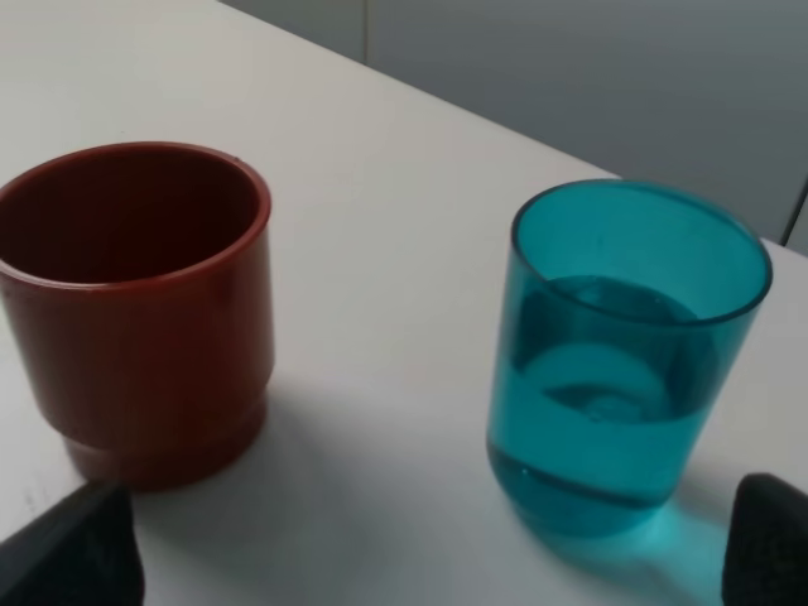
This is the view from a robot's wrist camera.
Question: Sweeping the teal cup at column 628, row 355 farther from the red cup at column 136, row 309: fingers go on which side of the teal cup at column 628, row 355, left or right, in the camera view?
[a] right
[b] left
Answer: b

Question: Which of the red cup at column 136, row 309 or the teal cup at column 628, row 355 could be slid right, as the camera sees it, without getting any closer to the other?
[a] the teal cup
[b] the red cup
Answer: a

